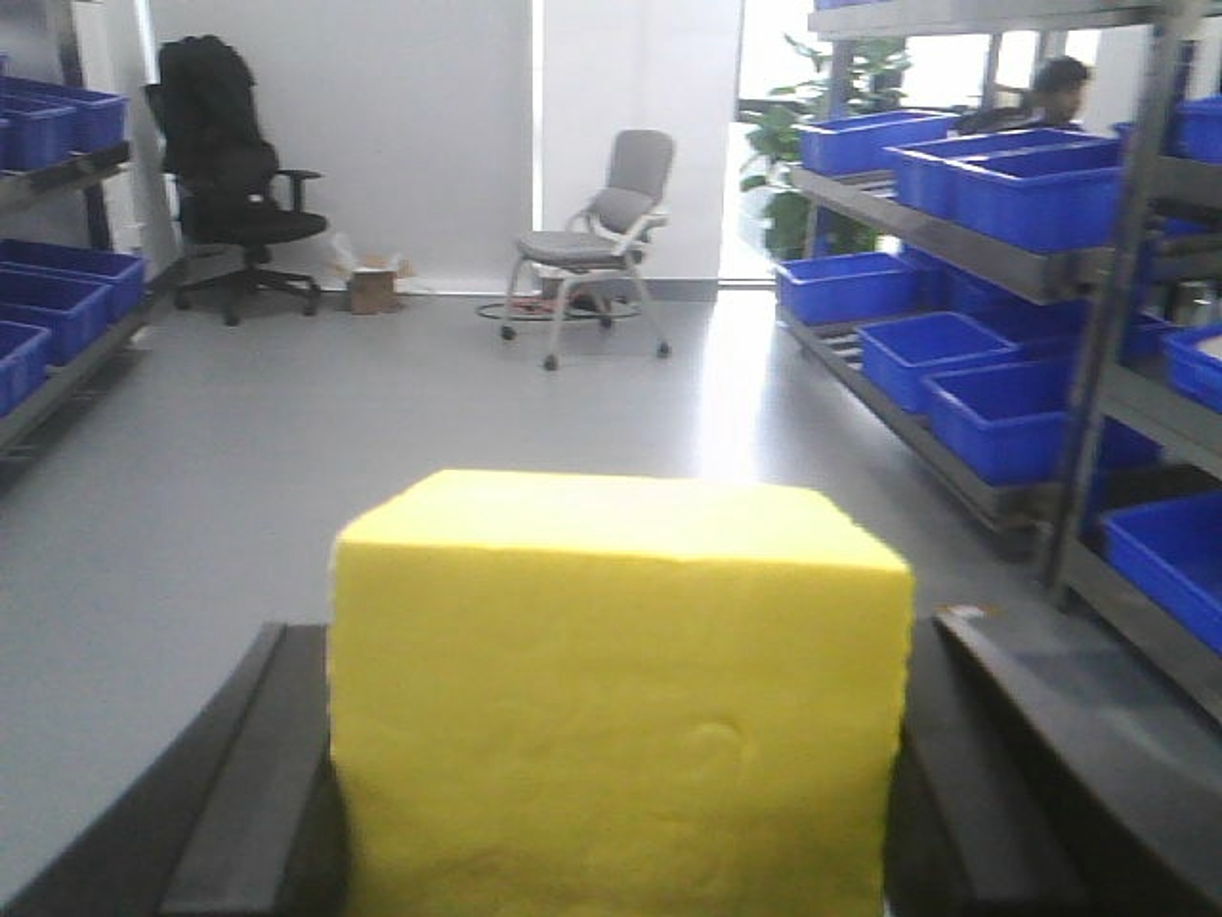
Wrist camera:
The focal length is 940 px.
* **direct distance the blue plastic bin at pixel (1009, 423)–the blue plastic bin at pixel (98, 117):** 2.83 m
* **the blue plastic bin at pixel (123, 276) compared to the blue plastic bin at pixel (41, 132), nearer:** the blue plastic bin at pixel (41, 132)
